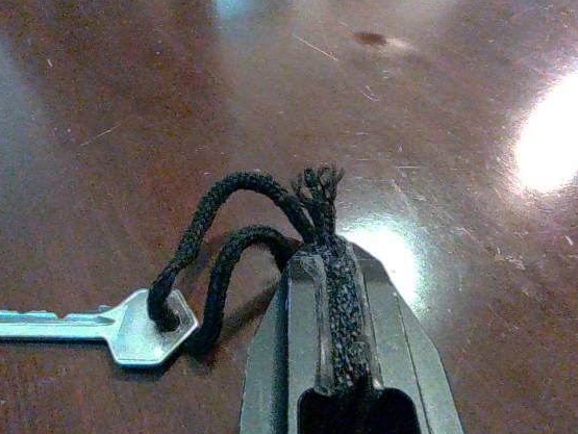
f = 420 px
Depth ordering question: the spot at pixel (254, 46) in front of the spot at pixel (17, 158) relative to the camera?
[A] Yes [B] No
B
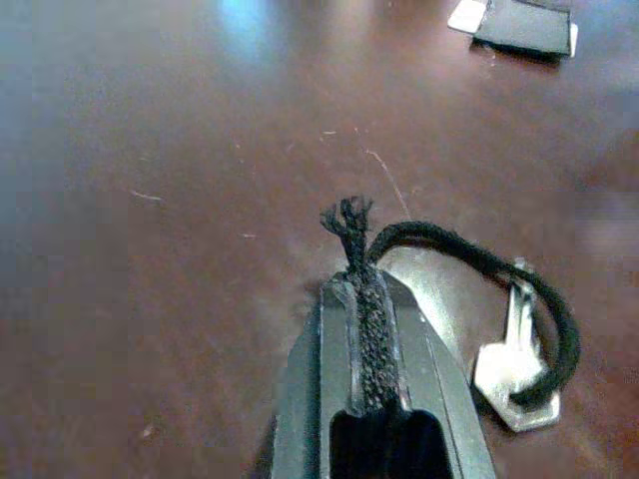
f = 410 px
Depth ordering question: the spot at pixel (32, 387) in front of the spot at pixel (68, 273) relative to the camera?
[A] No [B] Yes
B
